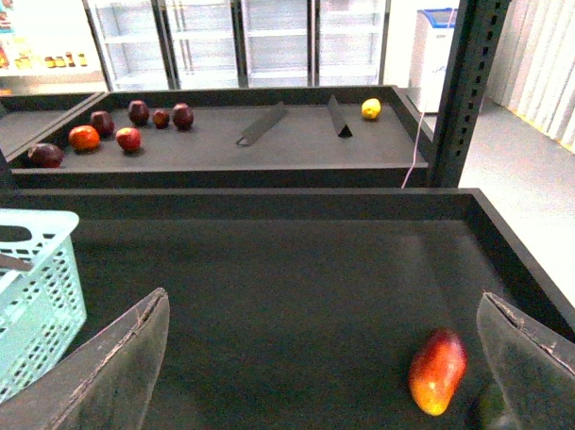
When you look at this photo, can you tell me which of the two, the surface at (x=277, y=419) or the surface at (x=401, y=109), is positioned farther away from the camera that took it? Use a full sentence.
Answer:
Comparing how far the surface at (x=277, y=419) and the surface at (x=401, y=109) are from the camera, the farther is the surface at (x=401, y=109).
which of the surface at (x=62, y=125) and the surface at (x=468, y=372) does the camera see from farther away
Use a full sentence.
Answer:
For the surface at (x=62, y=125) versus the surface at (x=468, y=372), the deeper object is the surface at (x=62, y=125).
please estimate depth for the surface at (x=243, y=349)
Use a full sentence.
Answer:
The camera is separated from the surface at (x=243, y=349) by 22.2 in.
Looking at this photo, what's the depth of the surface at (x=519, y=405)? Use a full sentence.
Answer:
Along the camera's viewing axis, the surface at (x=519, y=405) is 3.3 in out.
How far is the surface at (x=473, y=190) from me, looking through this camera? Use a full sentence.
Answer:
The depth at the surface at (x=473, y=190) is 31.8 in.
